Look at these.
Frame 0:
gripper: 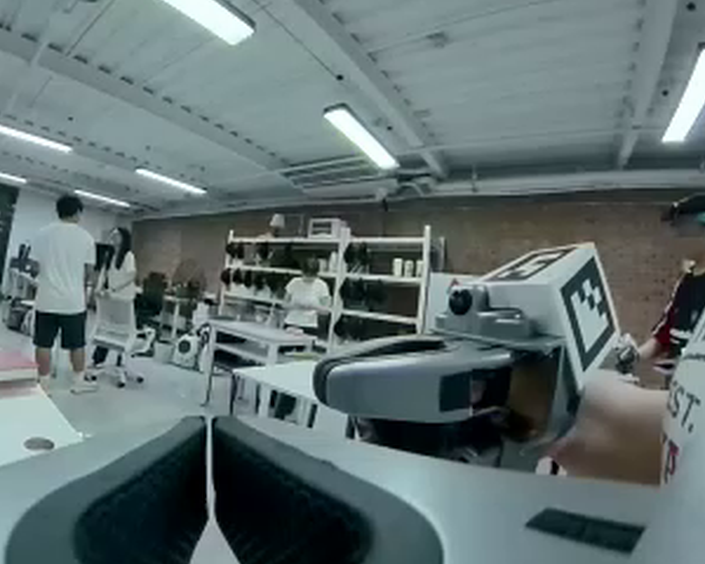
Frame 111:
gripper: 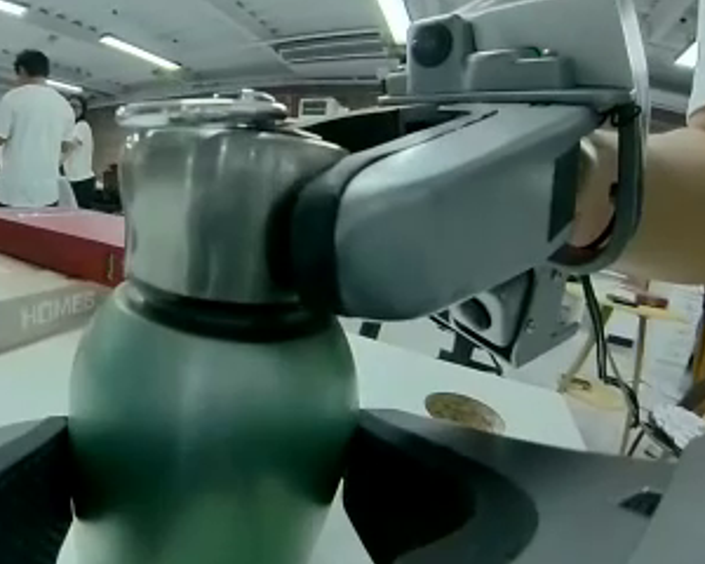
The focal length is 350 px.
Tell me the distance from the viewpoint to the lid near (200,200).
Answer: 0.06 m, roughly.
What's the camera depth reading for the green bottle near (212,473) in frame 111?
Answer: Close to 0.07 m.
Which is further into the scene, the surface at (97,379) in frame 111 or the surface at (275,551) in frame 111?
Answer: That's the surface at (275,551) in frame 111.
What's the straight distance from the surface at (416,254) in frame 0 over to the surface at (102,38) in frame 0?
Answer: It's about 3.83 m.
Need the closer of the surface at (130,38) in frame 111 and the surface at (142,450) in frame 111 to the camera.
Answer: The surface at (142,450) in frame 111 is nearer.
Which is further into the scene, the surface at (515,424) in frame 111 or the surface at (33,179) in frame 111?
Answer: The surface at (33,179) in frame 111 is farther.
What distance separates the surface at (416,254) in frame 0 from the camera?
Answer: 4.28 m, roughly.
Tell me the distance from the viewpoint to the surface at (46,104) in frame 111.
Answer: I'd estimate 1.29 m.
